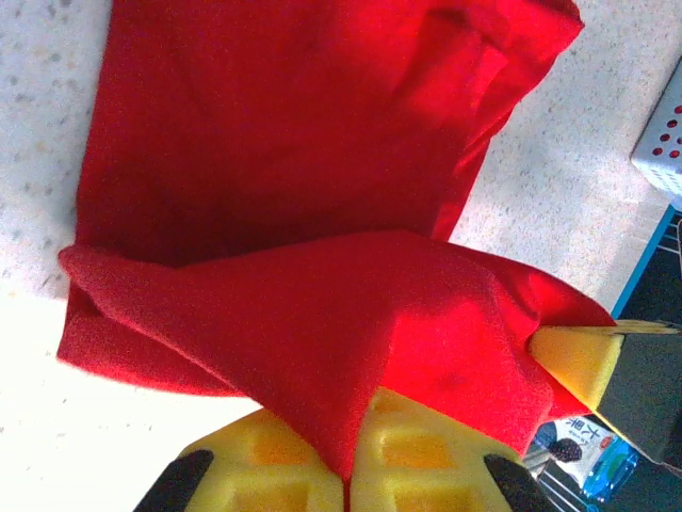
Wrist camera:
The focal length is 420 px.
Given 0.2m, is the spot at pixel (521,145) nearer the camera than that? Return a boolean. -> False
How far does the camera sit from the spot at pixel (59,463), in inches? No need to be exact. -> 8in.
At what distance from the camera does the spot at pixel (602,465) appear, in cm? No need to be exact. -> 53cm.
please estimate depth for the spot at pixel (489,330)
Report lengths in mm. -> 161mm.
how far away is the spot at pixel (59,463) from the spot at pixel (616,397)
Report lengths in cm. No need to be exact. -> 27cm.
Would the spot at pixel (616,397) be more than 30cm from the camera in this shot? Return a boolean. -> False
